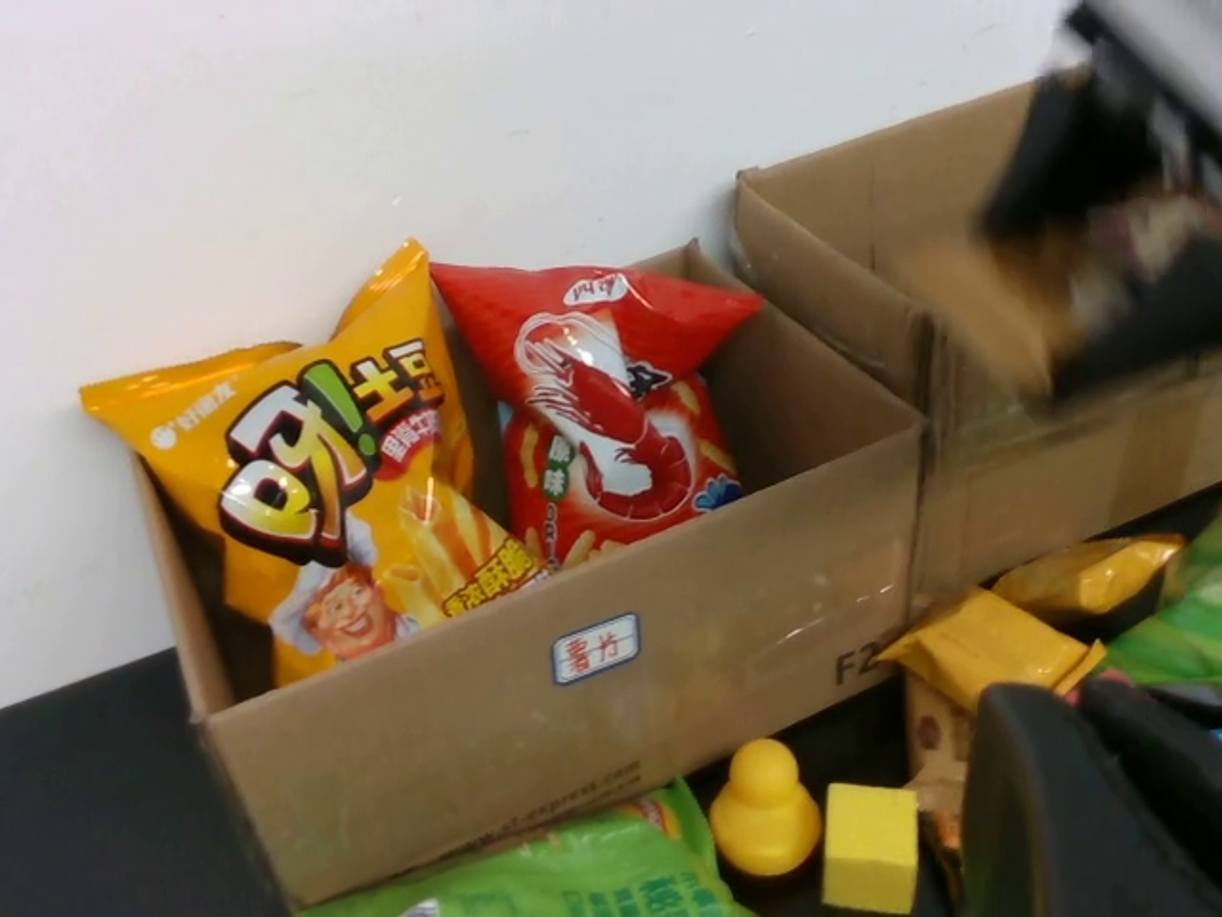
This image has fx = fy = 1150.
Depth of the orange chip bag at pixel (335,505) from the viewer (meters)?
0.509 meters
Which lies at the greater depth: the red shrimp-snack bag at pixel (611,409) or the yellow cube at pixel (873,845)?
the red shrimp-snack bag
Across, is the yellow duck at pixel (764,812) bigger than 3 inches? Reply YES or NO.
NO
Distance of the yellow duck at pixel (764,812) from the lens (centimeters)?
50.5 centimeters
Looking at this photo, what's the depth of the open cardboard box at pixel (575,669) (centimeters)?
46.0 centimeters
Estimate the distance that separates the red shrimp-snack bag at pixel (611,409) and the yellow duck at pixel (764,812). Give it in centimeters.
19.6 centimeters
